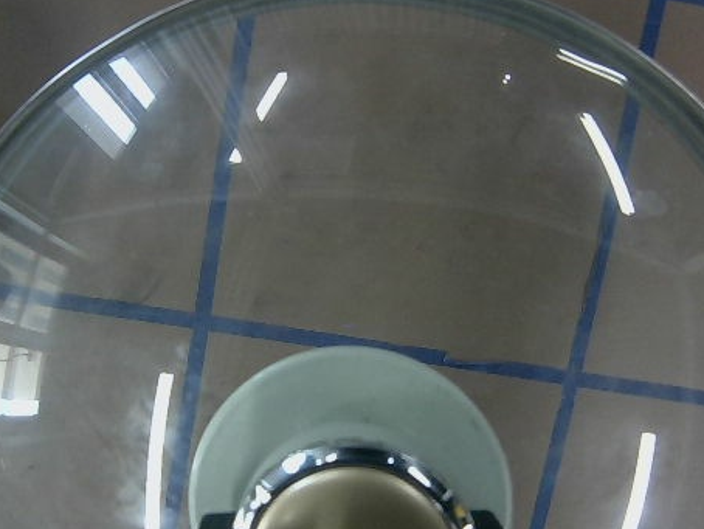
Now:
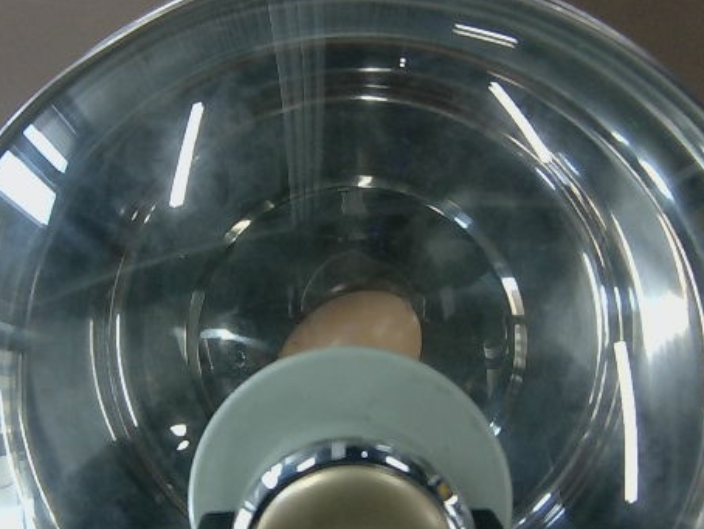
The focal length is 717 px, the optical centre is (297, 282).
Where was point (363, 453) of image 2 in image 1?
moved
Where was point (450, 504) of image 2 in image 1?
moved
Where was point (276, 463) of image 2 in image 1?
moved
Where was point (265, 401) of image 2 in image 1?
moved
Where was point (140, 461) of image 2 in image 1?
out of view
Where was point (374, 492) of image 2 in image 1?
moved
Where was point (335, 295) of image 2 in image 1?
out of view
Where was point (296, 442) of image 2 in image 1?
moved
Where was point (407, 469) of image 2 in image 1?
moved
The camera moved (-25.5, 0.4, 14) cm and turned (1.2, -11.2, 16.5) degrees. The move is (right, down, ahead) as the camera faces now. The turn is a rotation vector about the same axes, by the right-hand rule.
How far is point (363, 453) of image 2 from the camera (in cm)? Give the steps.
Same point in image 1: it moved, so can't triangulate
Depth by eye: about 13.6 cm
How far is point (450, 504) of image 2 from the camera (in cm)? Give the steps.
Same point in image 1: it moved, so can't triangulate
Depth by eye: about 13.2 cm
